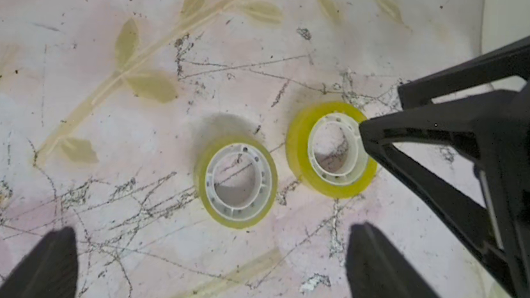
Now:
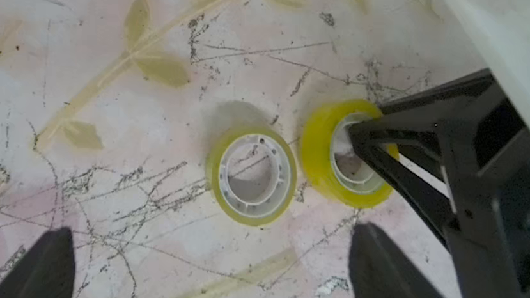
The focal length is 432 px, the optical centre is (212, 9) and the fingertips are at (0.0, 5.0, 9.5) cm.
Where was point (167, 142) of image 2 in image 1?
[158, 154]
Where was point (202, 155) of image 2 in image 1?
[190, 165]
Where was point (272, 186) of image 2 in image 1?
[256, 191]
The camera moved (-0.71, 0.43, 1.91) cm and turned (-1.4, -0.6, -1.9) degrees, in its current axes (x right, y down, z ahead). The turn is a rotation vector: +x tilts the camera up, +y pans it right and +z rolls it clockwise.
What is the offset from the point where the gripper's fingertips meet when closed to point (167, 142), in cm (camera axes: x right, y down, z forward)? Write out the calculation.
Match in image 1: (158, 154)
Lens distortion: small
With the camera's turn undone = (158, 154) rotated by (1.4, 0.6, 1.9) degrees = (158, 140)
Shift in x = 158 − 167 = -9 px, too small to triangulate
Depth by eye ≈ 21.7 cm
Right of the camera ≈ -2.3 cm
Down from the camera ≈ 6.2 cm
From the fingertips = (right, down, depth) − fingertips = (-2.3, 6.2, 21.7) − (0.0, 5.0, 9.5) = (-2.3, 1.2, 12.2) cm
Would closing now pinch that exact spot? no
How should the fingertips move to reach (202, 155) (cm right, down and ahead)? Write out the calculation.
Match in image 1: (190, 165)
Lens distortion: small, but non-square pixels can throw off triangulation
Depth by eye ≈ 21.9 cm
Right of the camera ≈ -0.5 cm
Down from the camera ≈ 6.9 cm
From the fingertips = (right, down, depth) − fingertips = (-0.5, 6.9, 21.9) − (0.0, 5.0, 9.5) = (-0.5, 1.9, 12.4) cm
Would closing now pinch that exact spot? no
